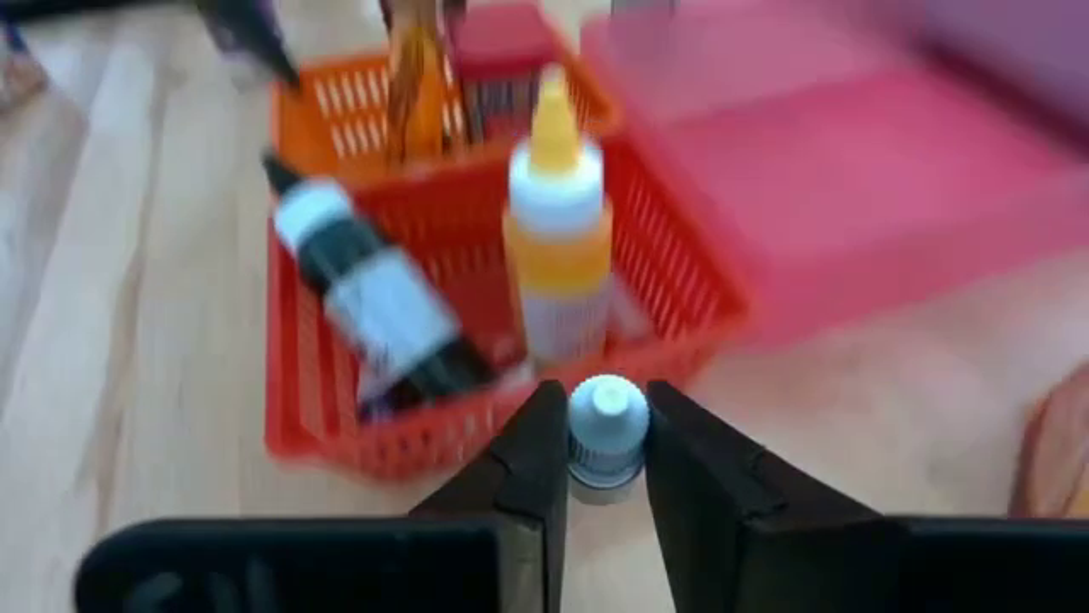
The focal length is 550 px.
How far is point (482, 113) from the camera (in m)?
0.240
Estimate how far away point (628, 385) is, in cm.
10.0
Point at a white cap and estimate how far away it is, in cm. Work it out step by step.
Position in the image: (606, 407)
Endpoints: (609, 375), (609, 487)
Span in the image = 487 - 375 = 112 px
Actual span ≈ 2.1 cm
Distance = focal length × actual span / span in the image = 550 × 2.1 / 112 = 10.3 cm
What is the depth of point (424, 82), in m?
0.242
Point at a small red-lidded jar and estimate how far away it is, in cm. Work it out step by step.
Position in the image: (504, 48)
Endpoints: (456, 77), (555, 61)
Span in the image = √((555 - 456)² + (77 - 61)²) = 100 px
Actual span ≈ 4.3 cm
Distance = focal length × actual span / span in the image = 550 × 4.3 / 100 = 23.6 cm
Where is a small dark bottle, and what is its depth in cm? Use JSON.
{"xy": [387, 309], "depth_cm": 19.3}
